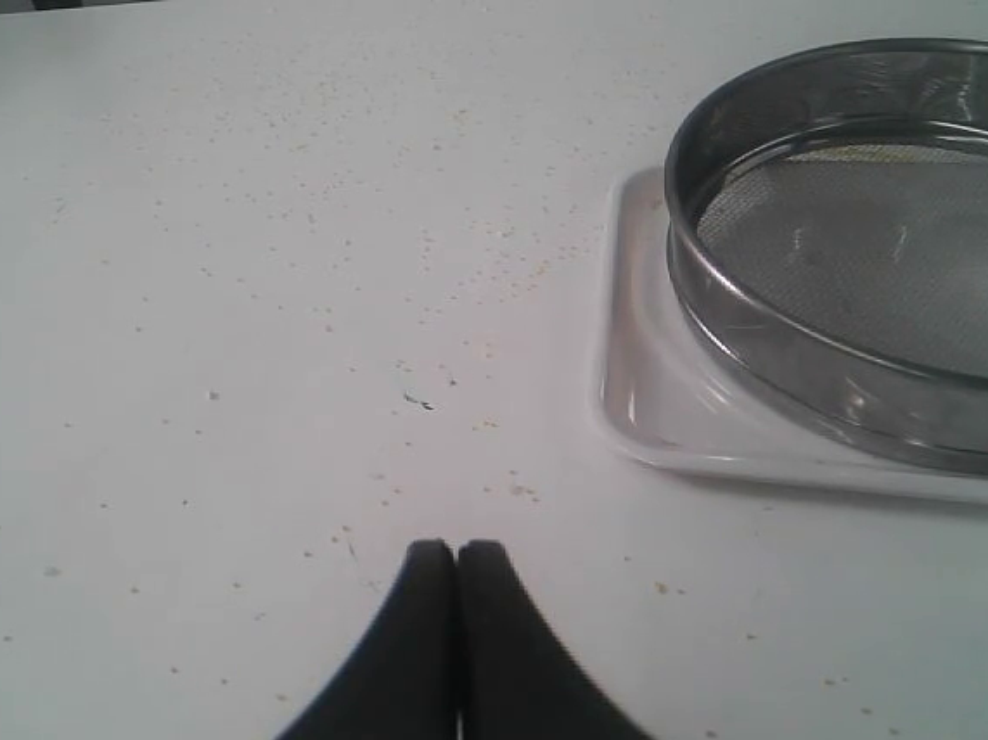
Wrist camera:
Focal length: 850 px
The lateral shift required before the jaws line up with the sieve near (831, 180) is 17.8 cm to the right.
The fingertips would come level with the sieve after a forward move of 30.3 cm.
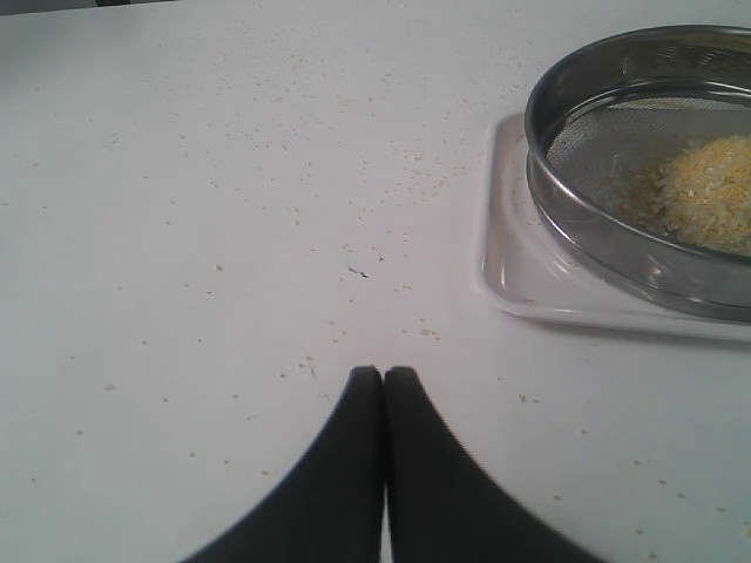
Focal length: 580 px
The lateral shift required before the jaws line up with the sieve is 17.1 cm to the right.
The fingertips would come level with the sieve after a forward move of 31.5 cm.
